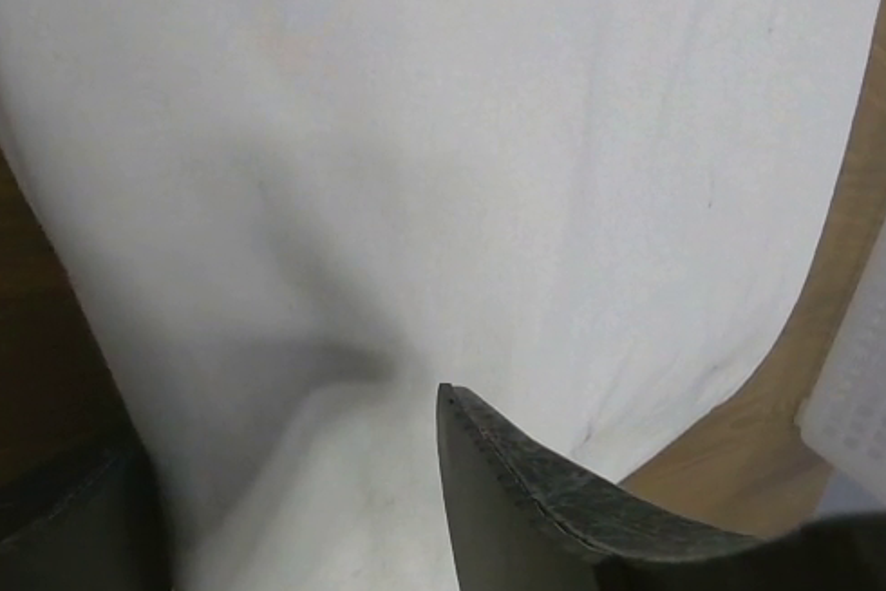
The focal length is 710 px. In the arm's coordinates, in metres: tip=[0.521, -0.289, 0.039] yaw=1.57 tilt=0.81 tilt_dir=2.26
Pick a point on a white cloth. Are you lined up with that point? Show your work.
White cloth: at (357, 143)
Where the gripper would land, going straight down: (315, 397)
Gap right in the picture ≈ 0.012 m
Gap up in the picture ≈ 0.051 m
Picture right, in the arm's axes = (cos(yaw), sin(yaw)) = (cos(1.57), sin(1.57)) = (0.001, 1.000)
Picture up, in the arm's axes = (-sin(yaw), cos(yaw)) = (-1.000, 0.001)
Move = gap right · picture right + gap up · picture up = 0.012 · (0.001, 1.000) + 0.051 · (-1.000, 0.001) = (-0.051, 0.012) m
Target = tip + move = (0.521, -0.289) + (-0.051, 0.012) = (0.470, -0.277) m
Length of the move = √((-0.051)² + 0.012²) = 0.052 m
Lined up (within 0.02 m)? 0.052 ≥ 0.02, so no
